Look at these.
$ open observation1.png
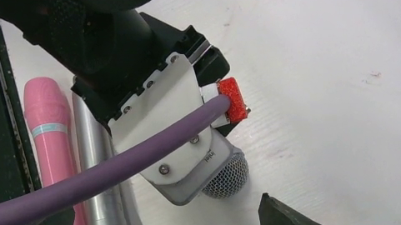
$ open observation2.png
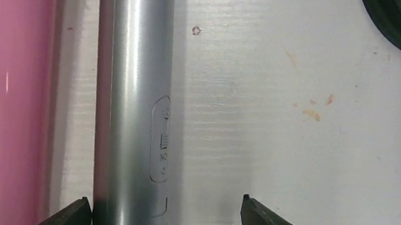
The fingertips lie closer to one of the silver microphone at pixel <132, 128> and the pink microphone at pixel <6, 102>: the silver microphone.
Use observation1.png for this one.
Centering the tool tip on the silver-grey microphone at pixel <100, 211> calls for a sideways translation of 7 centimetres left.
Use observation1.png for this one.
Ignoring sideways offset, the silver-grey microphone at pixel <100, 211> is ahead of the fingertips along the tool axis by 8 centimetres.
